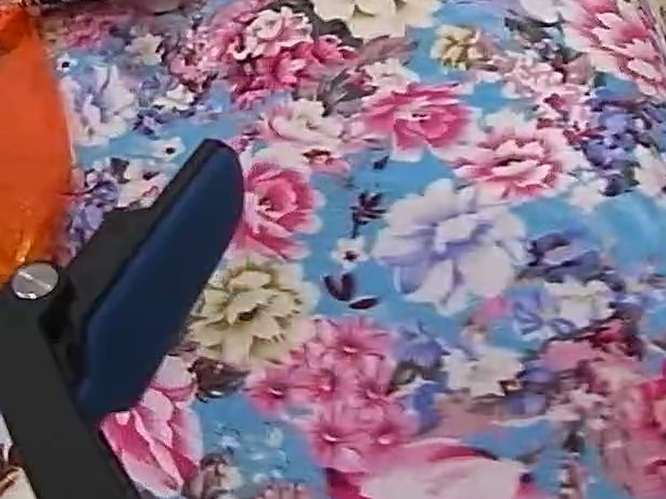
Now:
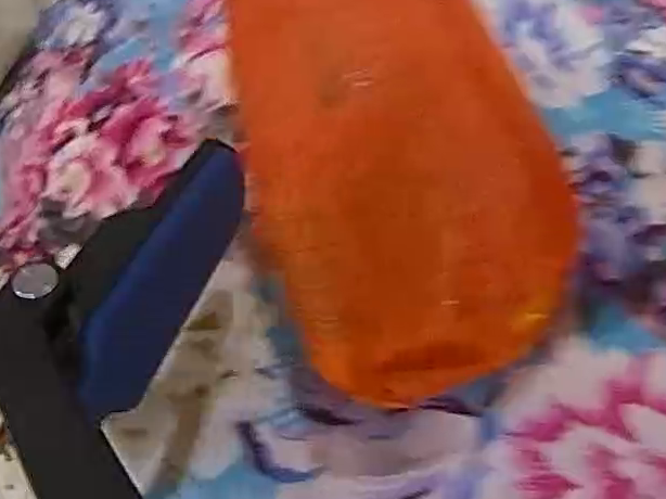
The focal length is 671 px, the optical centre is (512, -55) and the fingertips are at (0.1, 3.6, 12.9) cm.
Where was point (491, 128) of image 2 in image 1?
[41, 159]
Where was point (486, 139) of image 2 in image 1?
[37, 165]
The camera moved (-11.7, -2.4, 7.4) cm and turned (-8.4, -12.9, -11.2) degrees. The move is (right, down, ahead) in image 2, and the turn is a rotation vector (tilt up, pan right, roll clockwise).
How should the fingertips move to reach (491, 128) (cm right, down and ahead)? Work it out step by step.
In image 1: (41, 159)
Lens distortion: too large to triangulate
Estimated depth ≈ 13.8 cm
Right of the camera = (x − centre x) × depth ÷ focal length = (491 − 512) × 13.8 ÷ 671 = -0.4 cm
Down from the camera = (y − centre y) × depth ÷ focal length = (128 − (-55)) × 13.8 ÷ 671 = 3.8 cm
From the fingertips = (right, down, depth) − fingertips = (-0.4, 3.8, 13.8) − (0.1, 3.6, 12.9) = (-0.5, 0.2, 0.9) cm
Is that point where the fingertips would close? maybe
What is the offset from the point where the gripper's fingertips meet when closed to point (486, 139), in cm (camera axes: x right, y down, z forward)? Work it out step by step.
In image 1: (37, 165)
Lens distortion: too large to triangulate
Estimated depth ≈ 13.5 cm
Right of the camera = (x − centre x) × depth ÷ focal length = (486 − 512) × 13.5 ÷ 671 = -0.5 cm
Down from the camera = (y − centre y) × depth ÷ focal length = (139 − (-55)) × 13.5 ÷ 671 = 3.9 cm
From the fingertips = (right, down, depth) − fingertips = (-0.5, 3.9, 13.5) − (0.1, 3.6, 12.9) = (-0.6, 0.3, 0.6) cm
Is that point where the fingertips would close? yes
